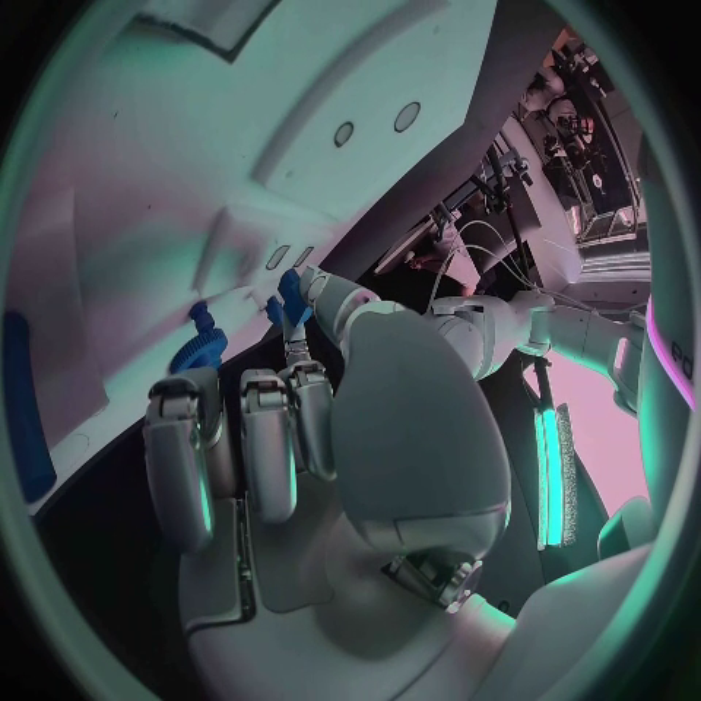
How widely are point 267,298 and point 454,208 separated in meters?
1.30

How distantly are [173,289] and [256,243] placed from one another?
0.06 meters

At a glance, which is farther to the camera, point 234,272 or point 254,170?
point 234,272

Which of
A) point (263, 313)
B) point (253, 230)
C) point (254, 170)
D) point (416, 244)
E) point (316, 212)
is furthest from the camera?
point (416, 244)

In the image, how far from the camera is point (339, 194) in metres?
0.13

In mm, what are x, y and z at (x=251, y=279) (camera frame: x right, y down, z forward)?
(-71, -43, 137)

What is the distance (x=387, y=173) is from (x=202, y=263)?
0.506ft

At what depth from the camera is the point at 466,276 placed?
1.43 metres

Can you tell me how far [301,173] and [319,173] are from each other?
0.044ft

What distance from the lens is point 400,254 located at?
69.73 inches

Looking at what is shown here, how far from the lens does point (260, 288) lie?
17.6cm

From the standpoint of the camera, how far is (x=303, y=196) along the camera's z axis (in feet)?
0.34

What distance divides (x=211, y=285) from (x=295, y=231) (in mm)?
66

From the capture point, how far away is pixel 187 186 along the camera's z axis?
2.03 inches

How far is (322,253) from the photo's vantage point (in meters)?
0.21

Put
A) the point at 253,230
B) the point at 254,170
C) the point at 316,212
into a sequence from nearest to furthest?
the point at 254,170 → the point at 253,230 → the point at 316,212

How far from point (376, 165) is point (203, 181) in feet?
0.39

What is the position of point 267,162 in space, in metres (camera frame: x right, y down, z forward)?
(-0.035, -0.068, 0.070)

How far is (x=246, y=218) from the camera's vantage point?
0.09 metres

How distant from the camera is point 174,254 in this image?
7.0cm

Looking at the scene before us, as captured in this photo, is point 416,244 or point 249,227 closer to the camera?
point 249,227

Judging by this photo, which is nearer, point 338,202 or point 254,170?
point 254,170

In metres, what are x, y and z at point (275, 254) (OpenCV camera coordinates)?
(-0.052, -0.057, 0.135)
